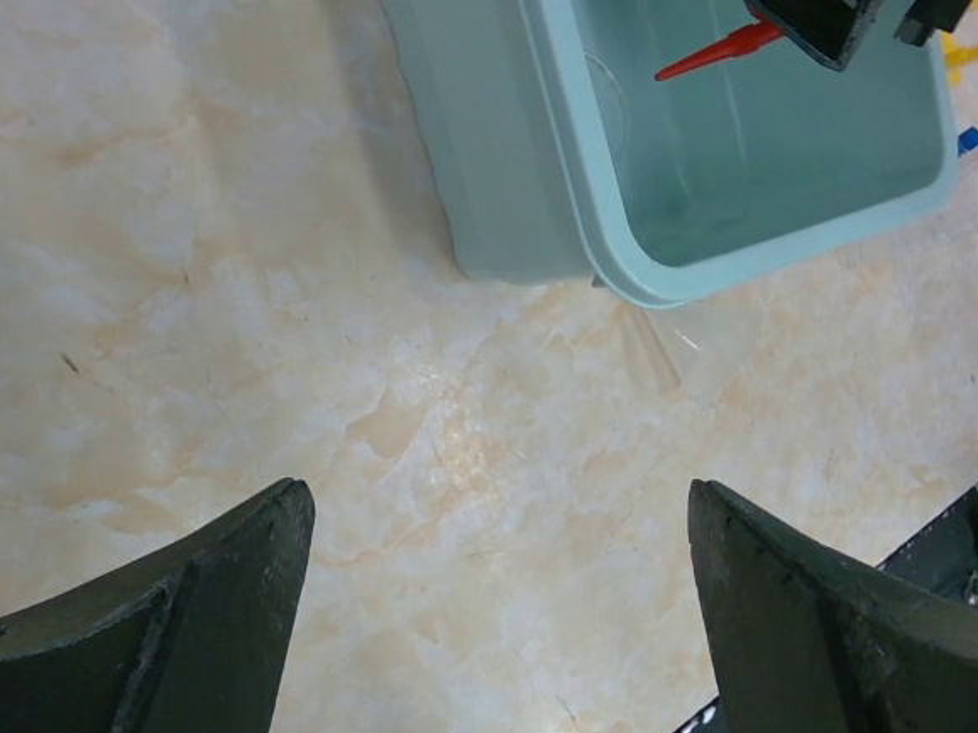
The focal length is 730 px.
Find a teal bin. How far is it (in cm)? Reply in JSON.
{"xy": [662, 187], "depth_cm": 42.7}
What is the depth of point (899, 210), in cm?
30.7
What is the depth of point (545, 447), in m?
0.393
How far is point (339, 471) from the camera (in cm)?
33.6
